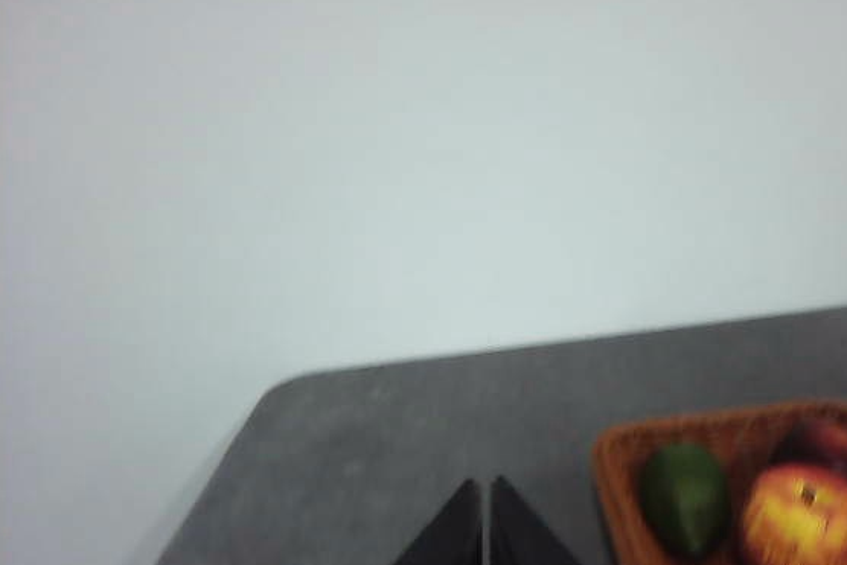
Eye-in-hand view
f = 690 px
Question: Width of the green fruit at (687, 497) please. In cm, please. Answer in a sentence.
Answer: Width-wise, the green fruit at (687, 497) comes in at 5.3 centimetres.

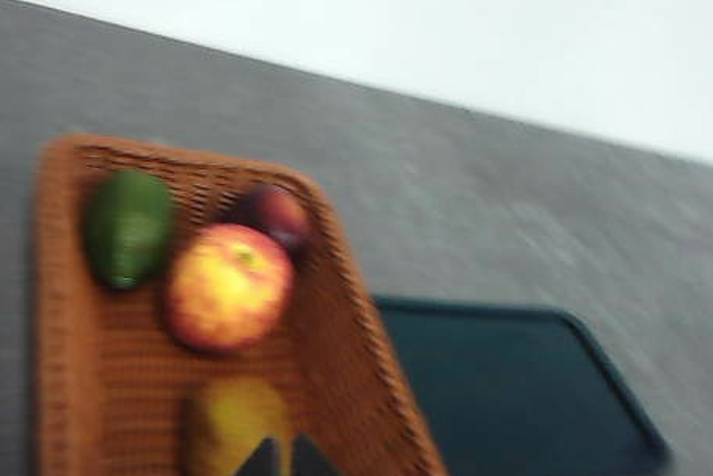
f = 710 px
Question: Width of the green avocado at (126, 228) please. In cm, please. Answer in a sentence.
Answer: Width-wise, the green avocado at (126, 228) comes in at 5.3 centimetres.

